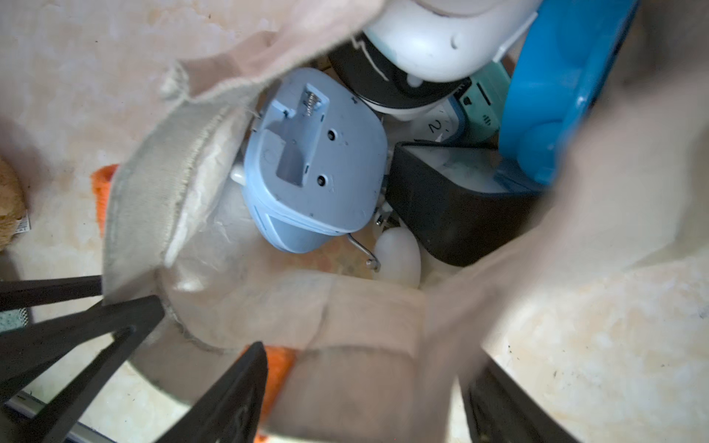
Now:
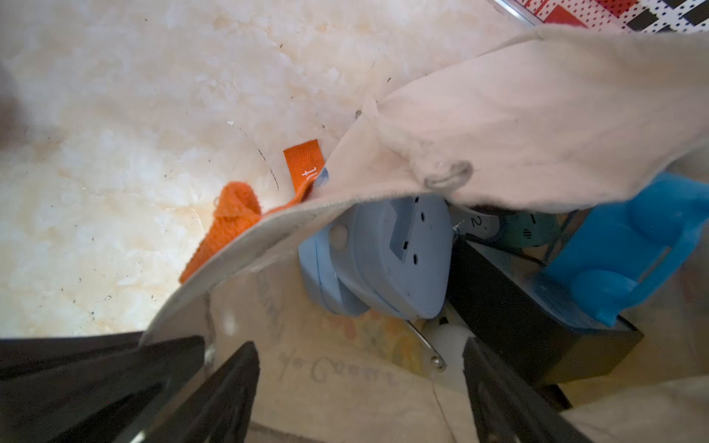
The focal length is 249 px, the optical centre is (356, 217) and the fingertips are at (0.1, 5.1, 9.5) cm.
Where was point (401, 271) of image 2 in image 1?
[298, 195]
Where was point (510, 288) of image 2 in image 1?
[436, 179]
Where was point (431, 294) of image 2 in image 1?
[353, 209]
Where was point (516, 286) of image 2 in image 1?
[440, 174]
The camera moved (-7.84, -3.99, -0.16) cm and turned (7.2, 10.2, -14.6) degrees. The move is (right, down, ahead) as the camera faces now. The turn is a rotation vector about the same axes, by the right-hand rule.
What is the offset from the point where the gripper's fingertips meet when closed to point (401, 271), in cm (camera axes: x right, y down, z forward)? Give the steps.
Match in image 1: (298, 195)
Lens distortion: small
With the camera's turn undone = (298, 195) rotated by (-7.2, -10.2, 14.6) degrees = (254, 205)
Parallax in x = 254 - 401 = -147 px
Pixels from centre = 254 - 356 = -102 px
Depth = (focal length · move right - pixels from centre · move ahead) / parallax = (249 · (-7.84) - (-102) · (-0.16)) / (-147) = (-1952.16 - 16.32) / (-147) = -1968.48 / (-147) = 13.4 cm
Right of the camera ≈ 2.4 cm
Down from the camera ≈ 2.7 cm
Offset = (right, down, depth) - fingertips = (2.4, 2.7, 13.4) - (0.1, 5.1, 9.5) = (2.3, -2.4, 3.9) cm
Between the fingers? no
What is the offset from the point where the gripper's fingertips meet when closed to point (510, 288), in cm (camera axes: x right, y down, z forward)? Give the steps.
Match in image 1: (436, 179)
Lens distortion: small
With the camera's turn undone = (436, 179) rotated by (-7.2, -10.2, 14.6) degrees = (392, 226)
Parallax in x = 392 - 510 = -118 px
Pixels from centre = 392 - 356 = 36 px
Depth = (focal length · move right - pixels from centre · move ahead) / parallax = (249 · (-7.84) - 36 · (-0.16)) / (-118) = (-1952.16 - (-5.76)) / (-118) = -1946.4 / (-118) = 16.5 cm
Right of the camera ≈ 10.2 cm
Down from the camera ≈ 4.4 cm
Offset = (right, down, depth) - fingertips = (10.2, 4.4, 16.5) - (0.1, 5.1, 9.5) = (10.1, -0.7, 7.0) cm
Between the fingers? no
